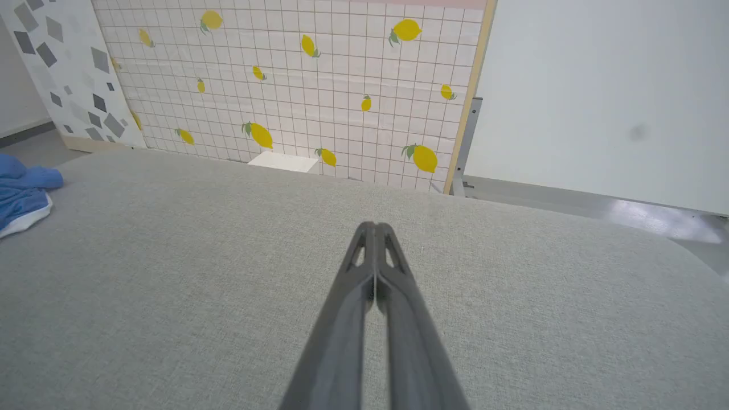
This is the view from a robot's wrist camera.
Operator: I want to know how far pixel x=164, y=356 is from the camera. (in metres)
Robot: 0.212 metres
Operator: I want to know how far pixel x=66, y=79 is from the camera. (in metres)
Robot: 1.076 metres
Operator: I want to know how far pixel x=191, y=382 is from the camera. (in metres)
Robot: 0.199 metres
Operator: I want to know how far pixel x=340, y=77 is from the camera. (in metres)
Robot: 0.840 metres
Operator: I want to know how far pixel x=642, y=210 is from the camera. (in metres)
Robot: 1.003 metres
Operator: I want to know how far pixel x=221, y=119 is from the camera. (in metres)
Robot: 1.019 metres
